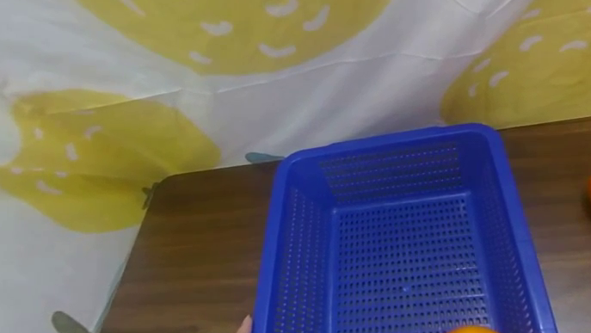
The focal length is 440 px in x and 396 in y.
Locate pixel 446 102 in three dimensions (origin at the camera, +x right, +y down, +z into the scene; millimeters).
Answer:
(195, -93, 553)

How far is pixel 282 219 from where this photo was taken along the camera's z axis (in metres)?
0.50

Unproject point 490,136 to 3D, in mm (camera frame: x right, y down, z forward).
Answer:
(215, -38, 464)

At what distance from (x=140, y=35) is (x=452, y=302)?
44.8 cm

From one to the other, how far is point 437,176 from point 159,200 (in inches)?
17.58

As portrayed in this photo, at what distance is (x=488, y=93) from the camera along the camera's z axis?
540mm

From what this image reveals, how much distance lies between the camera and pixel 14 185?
56.7 cm

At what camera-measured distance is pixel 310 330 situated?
0.47 metres

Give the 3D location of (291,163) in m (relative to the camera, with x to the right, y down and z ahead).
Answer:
(-0.004, -0.004, 0.546)

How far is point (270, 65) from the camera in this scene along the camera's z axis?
0.51 m

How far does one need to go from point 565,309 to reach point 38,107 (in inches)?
24.70

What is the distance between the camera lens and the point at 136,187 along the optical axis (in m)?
0.74

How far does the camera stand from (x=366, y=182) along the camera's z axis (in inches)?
22.16

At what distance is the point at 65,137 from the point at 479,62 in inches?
19.75

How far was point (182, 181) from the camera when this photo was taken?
0.77 meters

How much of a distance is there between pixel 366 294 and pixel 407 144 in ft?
0.67

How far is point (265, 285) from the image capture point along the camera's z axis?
0.45m
